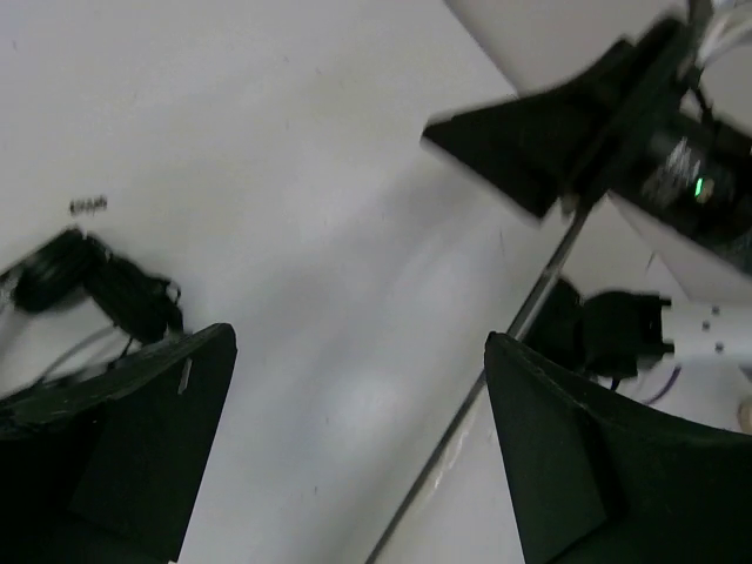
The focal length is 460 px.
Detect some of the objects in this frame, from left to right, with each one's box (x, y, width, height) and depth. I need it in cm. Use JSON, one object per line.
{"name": "small black plastic part", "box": [4, 228, 91, 86], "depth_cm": 30.1}
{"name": "small black plastic part", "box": [83, 256, 100, 87], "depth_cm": 31.7}

